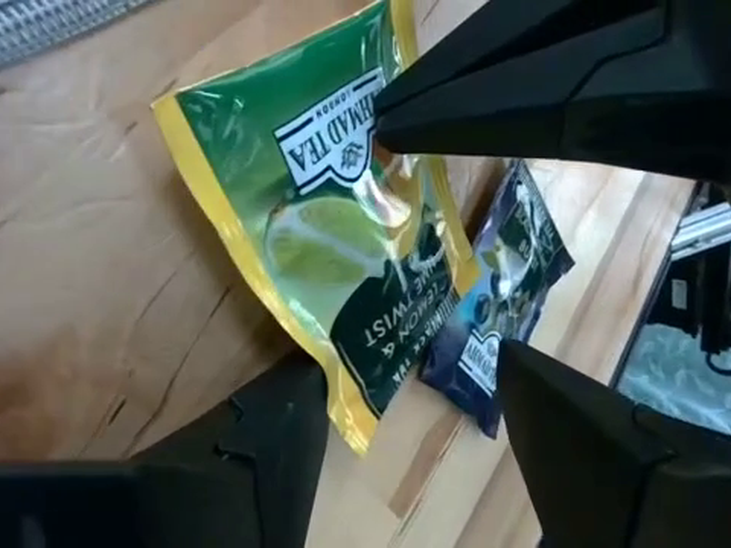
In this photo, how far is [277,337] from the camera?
9.0 centimetres

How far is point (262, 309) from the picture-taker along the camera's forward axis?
0.086 meters

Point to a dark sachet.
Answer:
(504, 289)

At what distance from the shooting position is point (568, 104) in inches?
3.30

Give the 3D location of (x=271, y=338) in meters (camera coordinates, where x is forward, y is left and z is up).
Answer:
(0.089, 0.017, -0.012)

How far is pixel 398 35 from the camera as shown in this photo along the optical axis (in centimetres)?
9.9

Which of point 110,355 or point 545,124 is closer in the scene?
point 110,355

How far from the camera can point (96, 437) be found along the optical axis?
0.068 metres

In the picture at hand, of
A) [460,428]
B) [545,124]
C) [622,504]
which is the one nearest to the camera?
[622,504]

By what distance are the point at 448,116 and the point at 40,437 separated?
0.081 meters

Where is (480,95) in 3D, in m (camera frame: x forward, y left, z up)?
(0.090, -0.021, 0.033)

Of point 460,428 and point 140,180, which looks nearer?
point 140,180

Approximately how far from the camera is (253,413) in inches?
2.76

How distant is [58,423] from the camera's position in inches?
2.53

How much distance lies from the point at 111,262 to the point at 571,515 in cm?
7.6

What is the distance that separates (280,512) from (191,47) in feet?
0.215

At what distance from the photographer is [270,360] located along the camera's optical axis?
8.9cm
